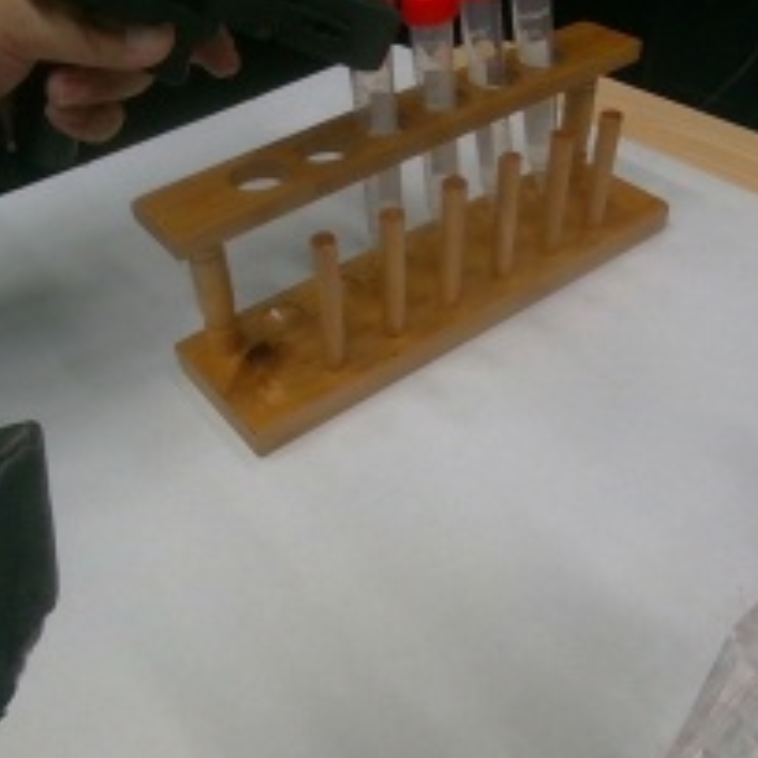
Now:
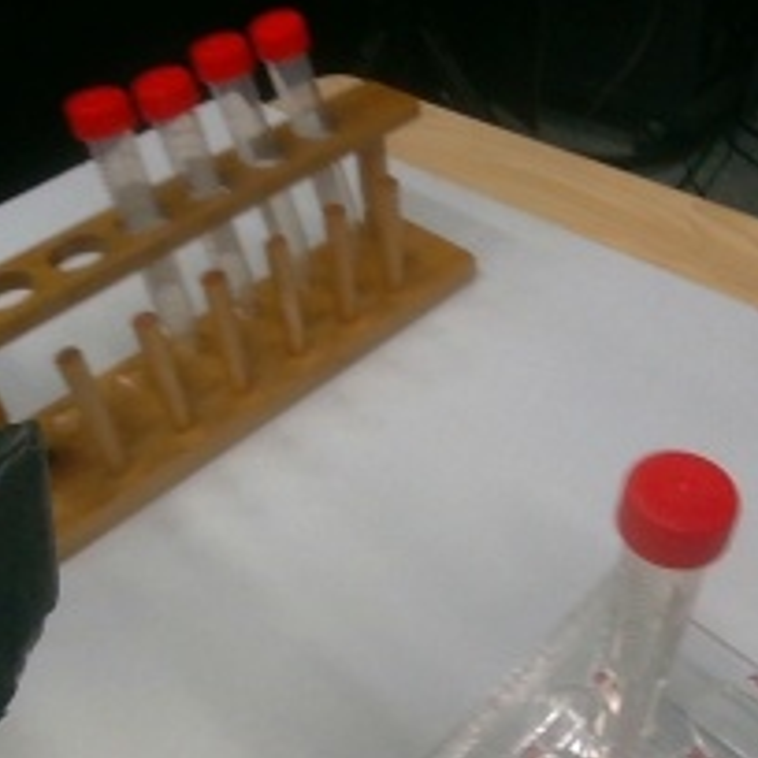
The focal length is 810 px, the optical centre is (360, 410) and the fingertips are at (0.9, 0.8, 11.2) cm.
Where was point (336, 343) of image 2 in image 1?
[536, 273]
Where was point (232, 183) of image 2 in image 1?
[461, 103]
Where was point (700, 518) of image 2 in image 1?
out of view
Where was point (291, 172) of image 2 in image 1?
[513, 100]
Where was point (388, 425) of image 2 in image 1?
[591, 352]
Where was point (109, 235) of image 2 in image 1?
[349, 138]
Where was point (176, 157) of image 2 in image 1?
[419, 69]
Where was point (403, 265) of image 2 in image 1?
[605, 204]
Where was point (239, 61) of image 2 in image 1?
out of view
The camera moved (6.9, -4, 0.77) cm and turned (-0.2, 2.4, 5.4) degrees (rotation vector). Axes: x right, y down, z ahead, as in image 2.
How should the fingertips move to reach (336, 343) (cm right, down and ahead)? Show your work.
Same point in image 1: (536, 273)
Lens distortion: small
Without the rotation = (536, 273) rotated by (0.2, -2.4, -5.4) degrees = (487, 257)
Parallax in x = 487 - 336 = 151 px
Pixels from centre = 487 - 360 = 127 px
Depth = (focal length * move right - pixels from centre * move ahead) / parallax = (810 * 6.9 - 127 * 0.77) / 151 = (5589 - 97.79) / 151 = 5491.21 / 151 = 36.4 cm
Right of the camera = (x - centre x) * depth / focal length = (336 - 360) * 36.4 / 810 = -1.1 cm
Down from the camera = (y - centre y) * depth / focal length = (343 - 410) * 36.4 / 810 = -3.0 cm
From the fingertips = (right, down, depth) - fingertips = (-1.1, -3.0, 36.4) - (0.9, 0.8, 11.2) = (-2.0, -3.8, 25.2) cm
Would closing now pinch that exact spot? no
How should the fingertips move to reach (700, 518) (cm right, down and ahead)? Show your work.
Same point in image 1: out of view, so can't triangulate
Depth by eye: about 14.4 cm
Right of the camera = (x - centre x) * depth / focal length = (700 - 360) * 14.4 / 810 = 6.0 cm
Down from the camera = (y - centre y) * depth / focal length = (518 - 410) * 14.4 / 810 = 1.9 cm
From the fingertips = (right, down, depth) - fingertips = (6.0, 1.9, 14.4) - (0.9, 0.8, 11.2) = (5.1, 1.1, 3.2) cm
Would closing now pinch that exact spot? no
